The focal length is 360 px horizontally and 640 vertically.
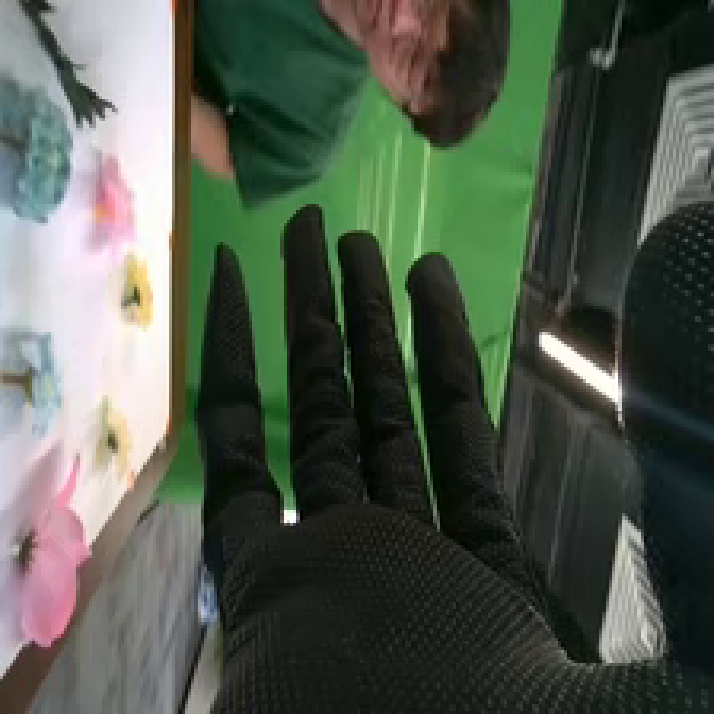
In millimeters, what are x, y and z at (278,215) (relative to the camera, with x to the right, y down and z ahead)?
(-294, -282, 1297)

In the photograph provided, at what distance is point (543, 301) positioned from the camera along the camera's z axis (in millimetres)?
2362

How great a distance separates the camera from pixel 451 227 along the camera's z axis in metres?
1.38

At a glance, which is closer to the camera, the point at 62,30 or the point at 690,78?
the point at 62,30

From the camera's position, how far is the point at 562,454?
221.0 cm

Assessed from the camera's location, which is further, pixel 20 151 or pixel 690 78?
pixel 690 78

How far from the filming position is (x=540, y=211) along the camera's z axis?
2533mm

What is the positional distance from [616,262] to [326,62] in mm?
2022

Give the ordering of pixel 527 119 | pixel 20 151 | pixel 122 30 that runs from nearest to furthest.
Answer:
pixel 20 151, pixel 122 30, pixel 527 119

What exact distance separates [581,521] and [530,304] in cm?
81.9

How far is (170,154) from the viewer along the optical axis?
40.9 centimetres

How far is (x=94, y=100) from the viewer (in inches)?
10.56

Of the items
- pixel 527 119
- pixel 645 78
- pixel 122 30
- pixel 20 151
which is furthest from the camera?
pixel 645 78

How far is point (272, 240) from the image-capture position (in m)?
1.30

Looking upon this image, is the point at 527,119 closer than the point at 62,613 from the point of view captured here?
No

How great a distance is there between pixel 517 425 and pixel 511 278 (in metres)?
1.31

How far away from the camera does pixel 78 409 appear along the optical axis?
0.28 m

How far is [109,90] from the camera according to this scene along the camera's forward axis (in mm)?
292

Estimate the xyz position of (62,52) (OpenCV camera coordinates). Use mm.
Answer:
(-200, -114, 239)

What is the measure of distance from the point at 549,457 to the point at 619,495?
17.79 inches

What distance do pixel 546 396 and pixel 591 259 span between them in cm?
53.6

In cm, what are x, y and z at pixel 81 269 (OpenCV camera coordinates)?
(-21.4, -3.7, 27.4)

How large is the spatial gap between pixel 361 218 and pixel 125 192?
3.631 ft
